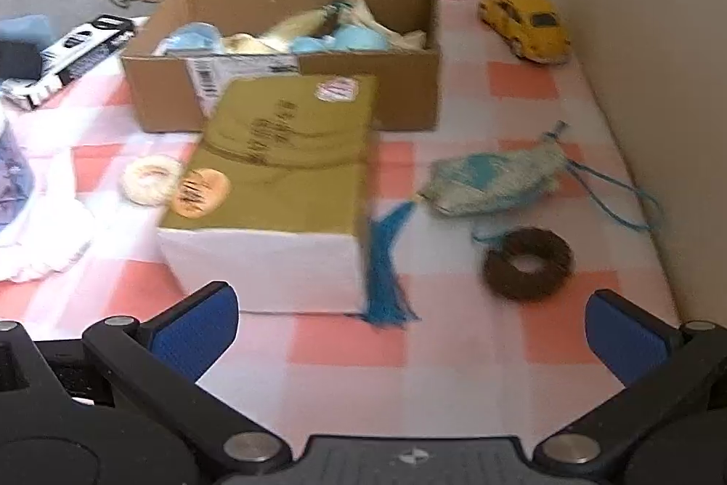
Is the brown scrunchie at <506, 281> more than 30 millimetres wide, edge to edge? Reply YES or NO. YES
Which one is closer up, the yellow toy car at <523, 15> or the brown scrunchie at <506, 281>? the brown scrunchie
How far is the cardboard box at <269, 209> from where the picture was taken (mm)? No need to be exact. Write numbers in words. two hundred thirty-two millimetres
